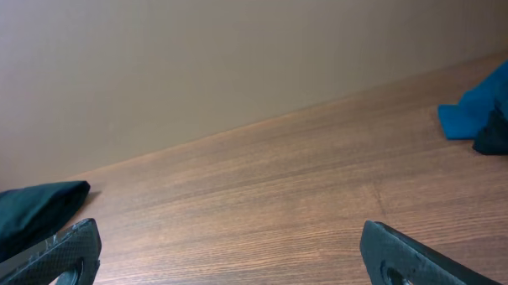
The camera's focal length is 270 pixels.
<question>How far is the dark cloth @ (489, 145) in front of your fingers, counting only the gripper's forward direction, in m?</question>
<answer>0.206</answer>
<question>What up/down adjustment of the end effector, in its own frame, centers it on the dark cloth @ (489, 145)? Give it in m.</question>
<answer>down by 0.070</answer>
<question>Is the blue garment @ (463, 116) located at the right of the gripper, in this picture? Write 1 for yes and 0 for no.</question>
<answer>1</answer>
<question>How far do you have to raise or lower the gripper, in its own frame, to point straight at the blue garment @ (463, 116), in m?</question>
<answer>down by 0.063</answer>
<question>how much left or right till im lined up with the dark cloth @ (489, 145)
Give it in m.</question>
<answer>right by 0.289</answer>
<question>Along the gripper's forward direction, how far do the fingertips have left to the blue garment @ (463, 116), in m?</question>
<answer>0.281</answer>
